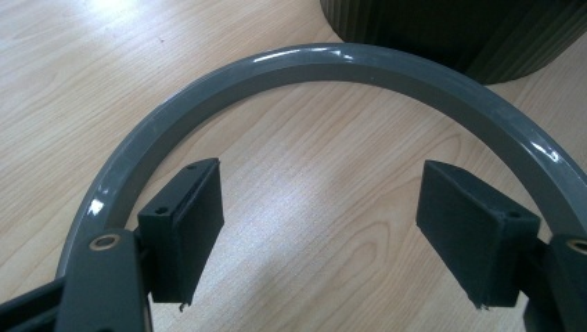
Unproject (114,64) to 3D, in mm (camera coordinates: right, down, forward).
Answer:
(-131, -75, 220)

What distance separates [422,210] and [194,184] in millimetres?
78

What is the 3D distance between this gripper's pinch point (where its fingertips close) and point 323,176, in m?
0.06

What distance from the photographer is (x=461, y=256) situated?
8.2 centimetres

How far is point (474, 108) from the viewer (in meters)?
0.18

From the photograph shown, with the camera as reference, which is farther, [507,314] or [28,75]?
[28,75]

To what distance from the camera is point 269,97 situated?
0.664ft

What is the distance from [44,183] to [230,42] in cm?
15.3

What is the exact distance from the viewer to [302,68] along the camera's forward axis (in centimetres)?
19.9

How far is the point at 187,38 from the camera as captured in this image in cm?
23.1

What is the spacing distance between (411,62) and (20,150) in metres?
0.25

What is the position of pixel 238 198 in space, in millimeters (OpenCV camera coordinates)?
(-30, 19, 169)

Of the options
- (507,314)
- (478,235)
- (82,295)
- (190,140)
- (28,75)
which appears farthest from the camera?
(28,75)

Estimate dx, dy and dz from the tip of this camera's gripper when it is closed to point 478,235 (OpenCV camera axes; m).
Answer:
(0.036, 0.011, -0.038)

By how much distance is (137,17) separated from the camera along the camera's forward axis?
244 mm

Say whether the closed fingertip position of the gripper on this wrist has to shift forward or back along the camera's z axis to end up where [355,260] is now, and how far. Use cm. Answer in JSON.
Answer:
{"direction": "forward", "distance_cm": 4.0}

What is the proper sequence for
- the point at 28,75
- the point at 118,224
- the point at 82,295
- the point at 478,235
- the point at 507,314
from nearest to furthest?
the point at 82,295 < the point at 478,235 < the point at 507,314 < the point at 118,224 < the point at 28,75

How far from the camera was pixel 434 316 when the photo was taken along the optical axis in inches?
5.49

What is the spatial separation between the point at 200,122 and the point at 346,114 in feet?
0.31

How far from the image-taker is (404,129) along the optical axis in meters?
0.19

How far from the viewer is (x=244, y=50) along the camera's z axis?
22.3cm

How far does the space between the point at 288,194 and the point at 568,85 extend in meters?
0.21

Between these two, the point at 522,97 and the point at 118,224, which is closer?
the point at 118,224

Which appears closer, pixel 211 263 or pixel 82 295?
pixel 82 295

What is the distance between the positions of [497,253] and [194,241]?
75mm

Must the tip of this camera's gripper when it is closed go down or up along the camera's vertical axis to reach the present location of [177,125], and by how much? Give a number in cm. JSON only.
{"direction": "up", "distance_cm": 3.1}

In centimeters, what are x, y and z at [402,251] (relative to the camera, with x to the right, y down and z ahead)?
(5.7, 4.4, 15.4)
